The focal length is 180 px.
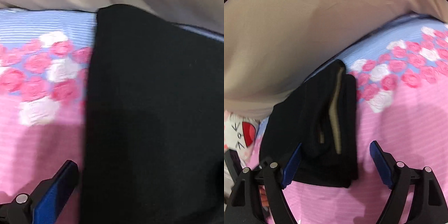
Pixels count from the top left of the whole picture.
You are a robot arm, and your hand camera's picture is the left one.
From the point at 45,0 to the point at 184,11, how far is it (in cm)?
22.3

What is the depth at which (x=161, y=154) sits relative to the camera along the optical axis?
0.11 meters

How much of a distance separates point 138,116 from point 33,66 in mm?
126

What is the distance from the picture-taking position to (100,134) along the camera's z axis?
0.12 meters

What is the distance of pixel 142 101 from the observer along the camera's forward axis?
0.13 meters

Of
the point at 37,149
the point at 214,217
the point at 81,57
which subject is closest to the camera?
the point at 214,217

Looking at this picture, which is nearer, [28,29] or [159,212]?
[159,212]

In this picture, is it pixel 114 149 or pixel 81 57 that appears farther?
pixel 81 57

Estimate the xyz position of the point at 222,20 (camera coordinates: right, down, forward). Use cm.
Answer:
(16.4, -14.5, 21.0)

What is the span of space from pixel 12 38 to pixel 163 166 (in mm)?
235

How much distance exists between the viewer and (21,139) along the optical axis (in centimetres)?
12.3

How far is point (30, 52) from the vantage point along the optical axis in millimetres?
186

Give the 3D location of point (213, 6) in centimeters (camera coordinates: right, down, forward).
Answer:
(13.5, -15.2, 18.6)

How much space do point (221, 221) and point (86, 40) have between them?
0.23 m

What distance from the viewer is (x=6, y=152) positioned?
114 mm

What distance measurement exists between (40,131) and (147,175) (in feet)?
0.28

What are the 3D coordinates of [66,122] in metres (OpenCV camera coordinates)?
(-0.036, 0.009, 0.138)

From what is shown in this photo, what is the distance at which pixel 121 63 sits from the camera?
0.482 ft

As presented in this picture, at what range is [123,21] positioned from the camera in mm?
176

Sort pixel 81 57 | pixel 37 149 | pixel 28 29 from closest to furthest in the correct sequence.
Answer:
pixel 37 149
pixel 81 57
pixel 28 29

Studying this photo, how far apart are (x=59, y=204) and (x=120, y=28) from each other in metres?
0.16

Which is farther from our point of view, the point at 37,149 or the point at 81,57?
the point at 81,57

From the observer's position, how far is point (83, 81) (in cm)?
16.8
